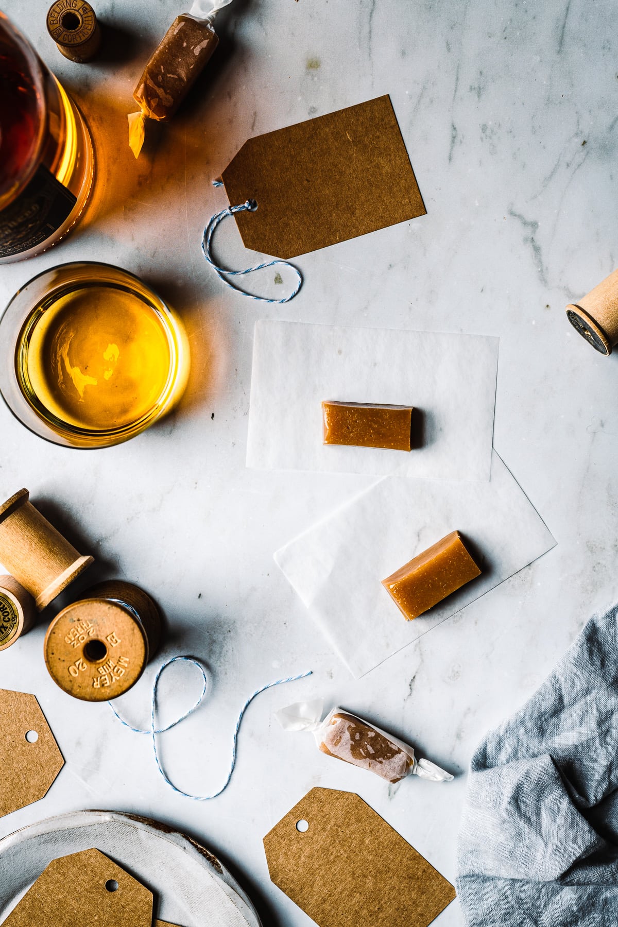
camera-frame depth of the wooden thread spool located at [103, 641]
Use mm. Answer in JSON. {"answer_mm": 346}
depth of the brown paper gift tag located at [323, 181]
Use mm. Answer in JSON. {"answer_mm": 382}
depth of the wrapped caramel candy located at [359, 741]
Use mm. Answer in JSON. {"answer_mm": 373}
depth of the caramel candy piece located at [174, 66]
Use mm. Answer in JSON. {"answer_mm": 364}
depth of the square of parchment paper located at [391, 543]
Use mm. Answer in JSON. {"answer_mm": 386}
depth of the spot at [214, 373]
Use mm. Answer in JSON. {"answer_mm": 384}
